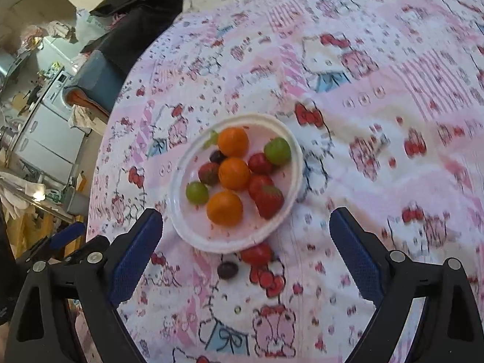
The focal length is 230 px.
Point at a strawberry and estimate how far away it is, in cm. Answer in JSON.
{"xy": [270, 198], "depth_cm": 23.3}
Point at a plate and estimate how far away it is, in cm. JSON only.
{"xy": [190, 221], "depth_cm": 29.1}
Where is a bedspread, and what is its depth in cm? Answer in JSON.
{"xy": [404, 70], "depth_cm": 22.8}
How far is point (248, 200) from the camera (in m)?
0.28
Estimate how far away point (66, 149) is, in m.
2.01
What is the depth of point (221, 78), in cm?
42.7
